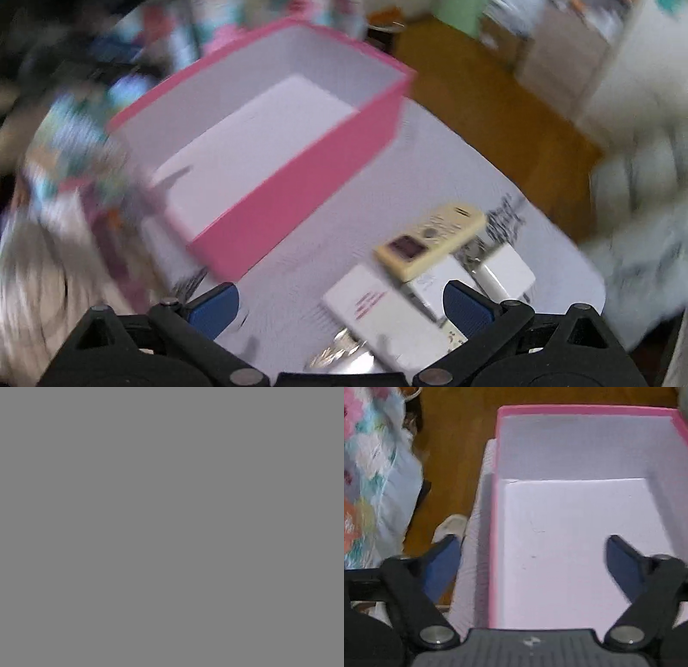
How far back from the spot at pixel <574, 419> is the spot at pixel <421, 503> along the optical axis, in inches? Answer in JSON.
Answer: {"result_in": 39.5}
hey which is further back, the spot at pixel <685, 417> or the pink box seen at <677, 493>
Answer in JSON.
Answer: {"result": "spot at pixel <685, 417>"}
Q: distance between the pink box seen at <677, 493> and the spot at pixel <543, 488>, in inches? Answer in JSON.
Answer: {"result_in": 6.3}
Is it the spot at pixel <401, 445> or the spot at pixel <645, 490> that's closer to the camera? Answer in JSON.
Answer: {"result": "spot at pixel <645, 490>"}
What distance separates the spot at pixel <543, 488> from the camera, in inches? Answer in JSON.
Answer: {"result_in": 15.4}
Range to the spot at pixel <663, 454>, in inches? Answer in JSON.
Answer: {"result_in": 14.0}
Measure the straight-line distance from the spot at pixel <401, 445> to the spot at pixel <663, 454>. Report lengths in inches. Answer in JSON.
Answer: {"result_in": 37.8}
